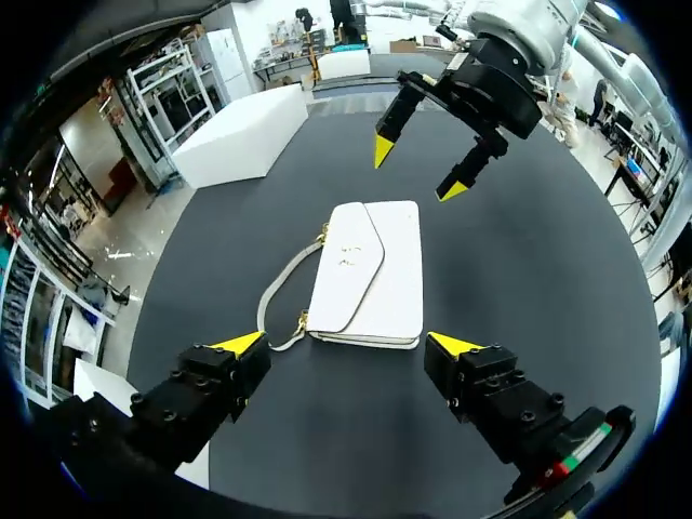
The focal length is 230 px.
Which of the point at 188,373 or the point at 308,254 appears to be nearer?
the point at 188,373

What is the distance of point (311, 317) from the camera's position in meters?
0.256

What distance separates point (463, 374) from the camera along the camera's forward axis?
70mm

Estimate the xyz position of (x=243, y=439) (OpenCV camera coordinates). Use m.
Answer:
(-0.144, 0.257, 0.222)

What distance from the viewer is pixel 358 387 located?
0.833 ft

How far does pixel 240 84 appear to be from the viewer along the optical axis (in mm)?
3364

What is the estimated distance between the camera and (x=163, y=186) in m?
2.723

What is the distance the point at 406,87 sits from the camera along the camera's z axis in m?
0.168

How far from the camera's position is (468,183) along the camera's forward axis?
0.235m

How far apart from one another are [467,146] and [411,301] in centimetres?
50.4

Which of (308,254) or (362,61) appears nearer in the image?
(308,254)

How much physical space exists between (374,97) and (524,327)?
0.962 meters

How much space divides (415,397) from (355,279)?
6.62 inches

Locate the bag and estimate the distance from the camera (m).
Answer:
[368, 276], 0.273 m

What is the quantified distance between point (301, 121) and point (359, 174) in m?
0.412

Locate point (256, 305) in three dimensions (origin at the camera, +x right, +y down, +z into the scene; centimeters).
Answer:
(-14.2, 7.7, 34.2)

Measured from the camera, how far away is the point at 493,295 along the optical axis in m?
0.285

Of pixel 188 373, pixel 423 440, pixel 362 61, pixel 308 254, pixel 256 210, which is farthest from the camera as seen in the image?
pixel 362 61
